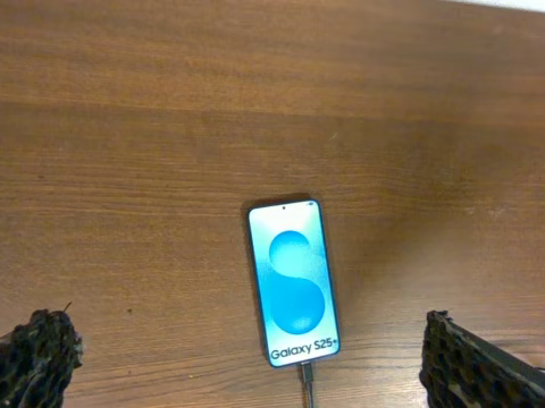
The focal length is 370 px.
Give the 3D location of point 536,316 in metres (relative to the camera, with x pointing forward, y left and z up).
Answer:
(0.447, -0.313, -0.134)

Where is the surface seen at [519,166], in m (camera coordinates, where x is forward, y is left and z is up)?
(0.455, -0.297, 0.046)

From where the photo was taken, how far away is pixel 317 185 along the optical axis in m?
0.39

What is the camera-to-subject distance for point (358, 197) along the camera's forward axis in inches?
15.73

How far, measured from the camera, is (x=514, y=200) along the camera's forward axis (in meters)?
0.45

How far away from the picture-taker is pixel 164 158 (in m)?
0.35

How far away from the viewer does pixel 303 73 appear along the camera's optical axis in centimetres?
39.3

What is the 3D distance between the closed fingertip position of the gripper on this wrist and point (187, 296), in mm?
270

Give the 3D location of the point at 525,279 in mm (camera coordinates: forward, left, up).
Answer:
(446, -299, -90)

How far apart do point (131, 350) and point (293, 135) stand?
10.33 inches

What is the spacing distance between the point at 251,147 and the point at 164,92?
3.98 inches

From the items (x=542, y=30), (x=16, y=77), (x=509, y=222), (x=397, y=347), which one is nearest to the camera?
(x=16, y=77)

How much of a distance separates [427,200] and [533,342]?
216mm

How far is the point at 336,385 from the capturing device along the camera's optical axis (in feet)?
1.25

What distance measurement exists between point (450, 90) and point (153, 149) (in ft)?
1.12

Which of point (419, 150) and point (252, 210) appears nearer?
point (252, 210)

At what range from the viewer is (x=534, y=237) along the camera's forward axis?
45.4 cm

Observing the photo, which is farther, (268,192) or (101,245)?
(268,192)

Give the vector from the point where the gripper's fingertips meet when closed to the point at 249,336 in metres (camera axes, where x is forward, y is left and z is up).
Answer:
(0.266, 0.018, -0.096)

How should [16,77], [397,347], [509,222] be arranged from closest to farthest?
1. [16,77]
2. [397,347]
3. [509,222]

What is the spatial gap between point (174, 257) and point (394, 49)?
33.3 cm

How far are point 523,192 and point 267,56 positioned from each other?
346 millimetres

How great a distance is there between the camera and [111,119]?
1.121ft

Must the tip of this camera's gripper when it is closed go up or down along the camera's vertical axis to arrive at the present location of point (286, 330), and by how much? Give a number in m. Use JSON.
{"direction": "down", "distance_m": 0.090}

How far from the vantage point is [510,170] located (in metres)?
0.45

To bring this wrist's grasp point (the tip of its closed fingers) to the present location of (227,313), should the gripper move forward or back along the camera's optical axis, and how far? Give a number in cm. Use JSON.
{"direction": "forward", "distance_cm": 26.2}

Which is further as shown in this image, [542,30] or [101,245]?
[542,30]
